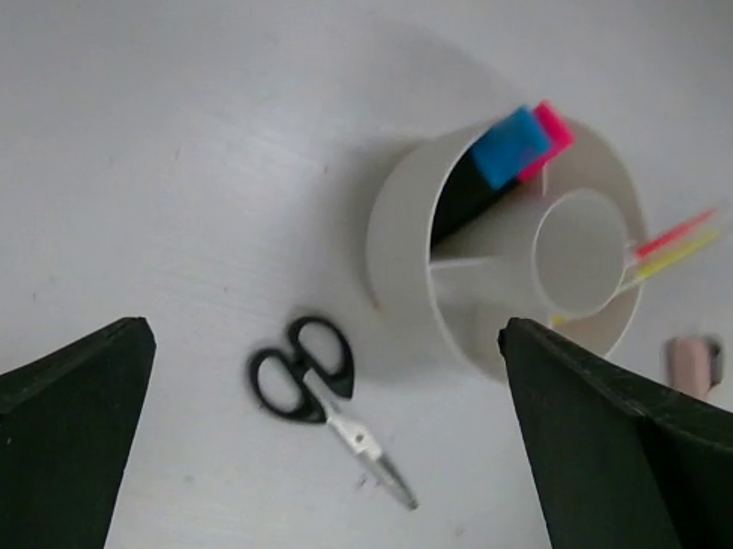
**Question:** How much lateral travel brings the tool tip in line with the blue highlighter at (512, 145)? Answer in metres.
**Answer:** right by 0.084 m

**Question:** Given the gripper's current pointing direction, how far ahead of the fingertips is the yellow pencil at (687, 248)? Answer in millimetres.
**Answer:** roughly 130 mm

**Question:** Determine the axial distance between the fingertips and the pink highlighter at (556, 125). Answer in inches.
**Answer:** roughly 6.0 in

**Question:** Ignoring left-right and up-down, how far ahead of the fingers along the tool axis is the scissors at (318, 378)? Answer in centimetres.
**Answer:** roughly 9.0 cm

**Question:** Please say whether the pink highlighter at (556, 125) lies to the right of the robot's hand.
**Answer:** yes

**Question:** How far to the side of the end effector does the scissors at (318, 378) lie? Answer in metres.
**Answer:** left by 0.013 m

